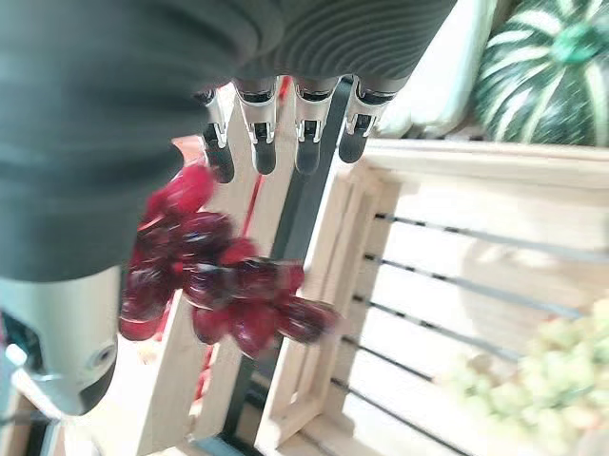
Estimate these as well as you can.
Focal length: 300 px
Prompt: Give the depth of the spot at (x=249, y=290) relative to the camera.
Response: 130mm.

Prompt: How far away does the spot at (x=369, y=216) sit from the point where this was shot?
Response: 545mm.

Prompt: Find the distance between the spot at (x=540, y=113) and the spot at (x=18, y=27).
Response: 461mm.

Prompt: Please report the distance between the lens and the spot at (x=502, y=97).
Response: 381mm.

